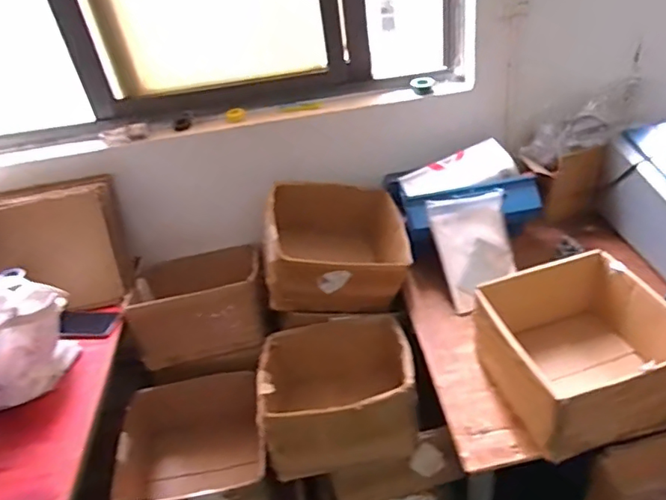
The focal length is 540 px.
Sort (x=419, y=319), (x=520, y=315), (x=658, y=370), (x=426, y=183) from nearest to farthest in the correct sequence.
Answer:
(x=658, y=370) → (x=520, y=315) → (x=419, y=319) → (x=426, y=183)

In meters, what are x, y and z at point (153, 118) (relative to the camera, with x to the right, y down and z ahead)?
(-0.470, -0.345, 1.434)

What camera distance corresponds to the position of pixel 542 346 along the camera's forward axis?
3.734ft

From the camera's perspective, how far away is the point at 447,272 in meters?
1.291

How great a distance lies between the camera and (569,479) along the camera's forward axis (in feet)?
4.214

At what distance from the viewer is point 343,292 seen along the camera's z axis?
128.0cm

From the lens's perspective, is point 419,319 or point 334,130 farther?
point 334,130

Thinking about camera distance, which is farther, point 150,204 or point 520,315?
point 150,204

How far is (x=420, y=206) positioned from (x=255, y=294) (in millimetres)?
472

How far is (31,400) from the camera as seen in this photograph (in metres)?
1.187

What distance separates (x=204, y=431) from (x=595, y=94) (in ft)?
4.472

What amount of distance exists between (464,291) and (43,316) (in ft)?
3.003

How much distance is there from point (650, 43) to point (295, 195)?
1.028 meters

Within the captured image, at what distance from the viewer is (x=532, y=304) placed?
1136mm

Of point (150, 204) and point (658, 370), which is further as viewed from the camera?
point (150, 204)

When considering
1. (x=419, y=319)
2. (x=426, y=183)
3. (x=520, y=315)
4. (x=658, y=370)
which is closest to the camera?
(x=658, y=370)

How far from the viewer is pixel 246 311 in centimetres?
136.1

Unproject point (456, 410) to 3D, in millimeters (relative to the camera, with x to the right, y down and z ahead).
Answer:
(252, 325, 1076)

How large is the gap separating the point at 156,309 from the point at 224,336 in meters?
0.177

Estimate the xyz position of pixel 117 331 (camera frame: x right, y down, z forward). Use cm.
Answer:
(-51.8, 19.6, 133.9)

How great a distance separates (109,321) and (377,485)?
2.523 feet

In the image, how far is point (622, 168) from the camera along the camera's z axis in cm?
128.5

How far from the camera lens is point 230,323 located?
1.363m
